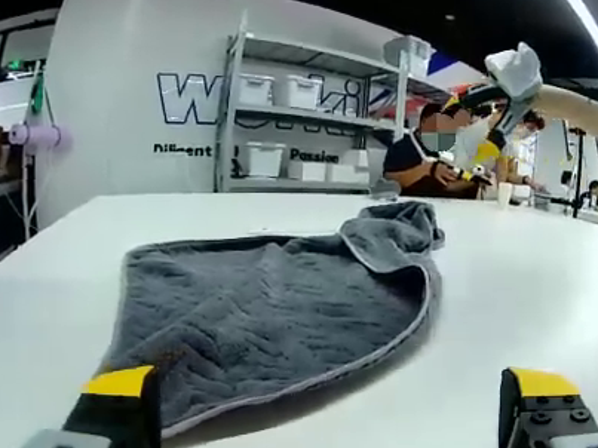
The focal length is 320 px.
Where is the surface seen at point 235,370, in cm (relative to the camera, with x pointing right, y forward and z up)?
(-4.4, 18.8, -9.4)

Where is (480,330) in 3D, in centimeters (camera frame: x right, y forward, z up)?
(17.8, 26.4, -10.7)

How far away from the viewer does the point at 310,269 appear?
1.271 feet

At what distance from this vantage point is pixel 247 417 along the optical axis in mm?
164

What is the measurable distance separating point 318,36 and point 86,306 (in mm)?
3711

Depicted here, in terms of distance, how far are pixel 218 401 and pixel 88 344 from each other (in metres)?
0.145

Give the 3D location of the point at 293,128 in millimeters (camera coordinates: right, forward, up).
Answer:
(-83, 3303, 1032)

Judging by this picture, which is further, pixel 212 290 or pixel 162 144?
pixel 162 144

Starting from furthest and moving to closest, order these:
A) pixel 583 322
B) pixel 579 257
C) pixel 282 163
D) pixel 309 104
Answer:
pixel 282 163, pixel 309 104, pixel 579 257, pixel 583 322

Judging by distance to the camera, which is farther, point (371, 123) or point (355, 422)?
point (371, 123)

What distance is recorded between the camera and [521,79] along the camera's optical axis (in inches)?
12.97

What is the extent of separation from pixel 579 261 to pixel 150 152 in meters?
3.116

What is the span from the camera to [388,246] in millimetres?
471

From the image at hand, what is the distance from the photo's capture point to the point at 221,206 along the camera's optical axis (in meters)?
0.903

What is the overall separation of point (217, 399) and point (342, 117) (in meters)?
2.865

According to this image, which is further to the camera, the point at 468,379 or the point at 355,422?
the point at 468,379

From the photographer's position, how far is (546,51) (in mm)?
3222

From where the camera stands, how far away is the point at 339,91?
3585 mm

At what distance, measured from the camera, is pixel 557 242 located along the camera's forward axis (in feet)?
2.243

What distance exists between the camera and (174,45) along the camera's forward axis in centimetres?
258.9

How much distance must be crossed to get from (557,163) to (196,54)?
6.051m

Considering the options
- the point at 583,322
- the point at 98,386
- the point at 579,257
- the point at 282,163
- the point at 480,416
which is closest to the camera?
the point at 98,386

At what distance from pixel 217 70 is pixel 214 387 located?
3270 millimetres
